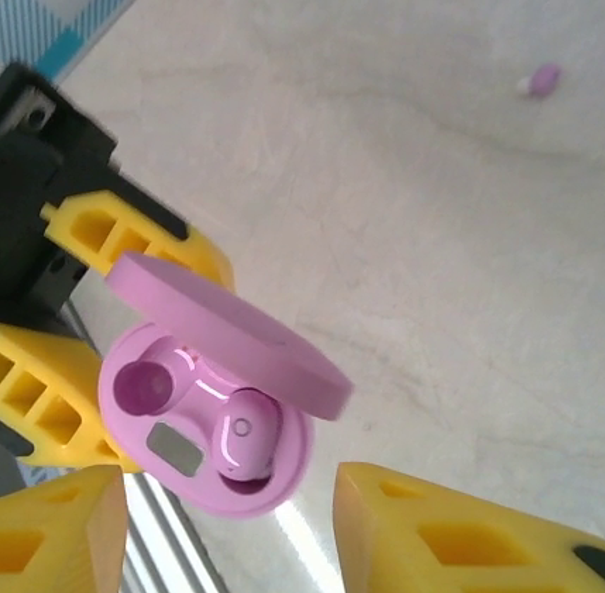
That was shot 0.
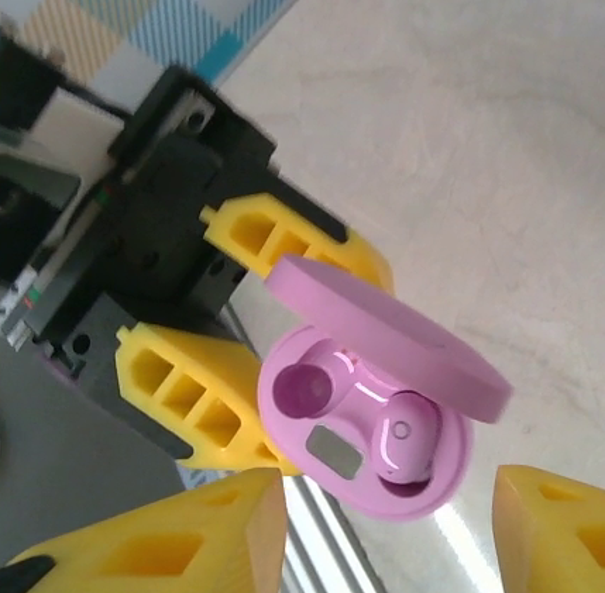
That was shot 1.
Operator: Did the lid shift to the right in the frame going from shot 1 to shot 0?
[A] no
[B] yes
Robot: A
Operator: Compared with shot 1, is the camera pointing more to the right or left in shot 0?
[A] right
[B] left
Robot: A
